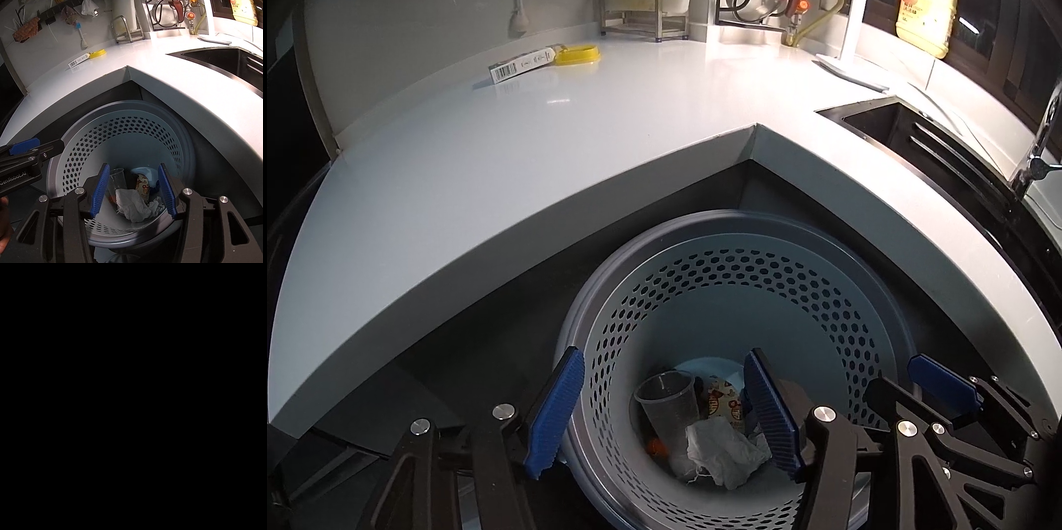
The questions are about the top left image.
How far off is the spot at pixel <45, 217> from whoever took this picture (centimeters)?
4.5
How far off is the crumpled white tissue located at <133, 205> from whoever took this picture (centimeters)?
28.6
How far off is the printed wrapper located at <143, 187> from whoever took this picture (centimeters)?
34.4
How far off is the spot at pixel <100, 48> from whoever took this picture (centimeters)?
64.8
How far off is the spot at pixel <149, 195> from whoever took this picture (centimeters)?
33.2
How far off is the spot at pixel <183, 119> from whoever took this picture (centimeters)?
18.3
